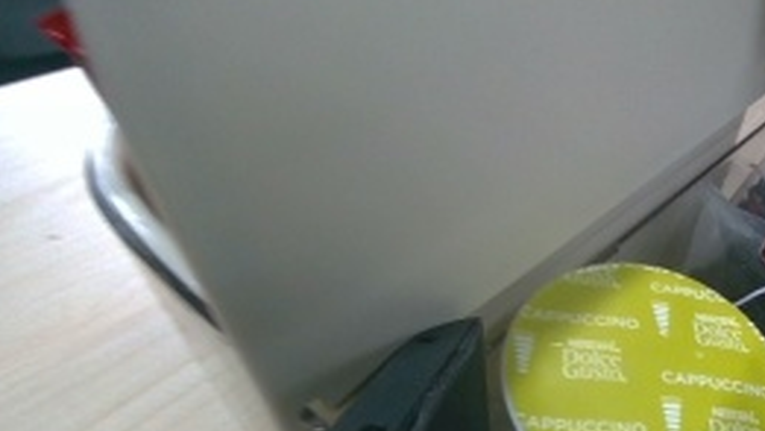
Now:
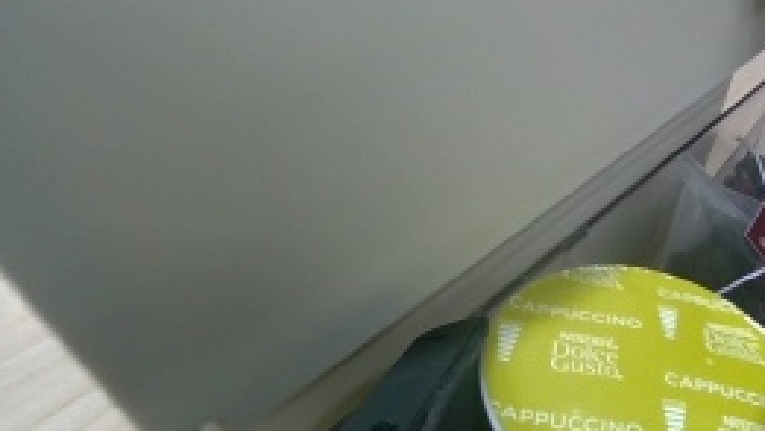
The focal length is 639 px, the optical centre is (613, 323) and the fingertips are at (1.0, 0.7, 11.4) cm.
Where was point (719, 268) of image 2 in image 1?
[734, 283]
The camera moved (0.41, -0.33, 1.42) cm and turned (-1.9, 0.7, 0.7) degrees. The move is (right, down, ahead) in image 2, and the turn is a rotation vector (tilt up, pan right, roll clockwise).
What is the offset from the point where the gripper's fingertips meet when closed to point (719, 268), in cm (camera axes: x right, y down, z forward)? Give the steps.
Match in image 1: (734, 283)
Lens distortion: small
Without the rotation = (734, 283) rotated by (1.9, -0.7, -0.7) degrees = (726, 260)
Shift in y = 260 - 268 = -8 px, too small to triangulate
Depth by eye: about 14.3 cm
Right of the camera = (x - centre x) * depth / focal length = (719 - 613) * 14.3 / 639 = 2.4 cm
Down from the camera = (y - centre y) * depth / focal length = (268 - 323) * 14.3 / 639 = -1.2 cm
From the fingertips = (right, down, depth) - fingertips = (2.4, -1.2, 14.3) - (1.0, 0.7, 11.4) = (1.4, -1.9, 2.9) cm
Between the fingers? no
